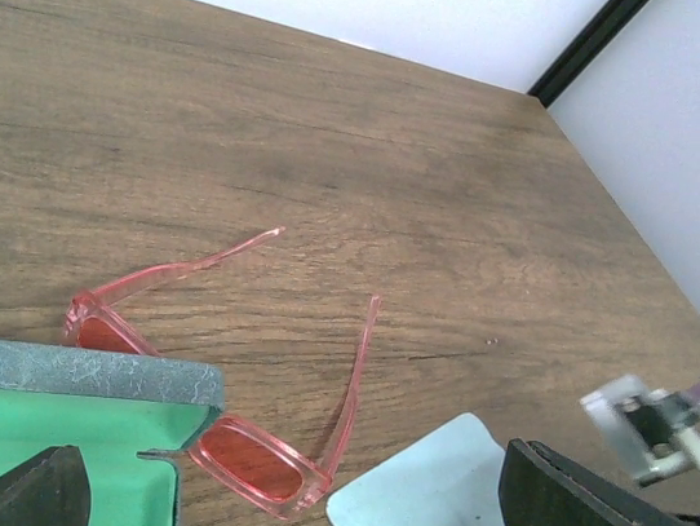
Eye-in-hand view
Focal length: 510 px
Measured left/right from the fingertips, the light blue cloth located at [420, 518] sits 7.0 cm right.
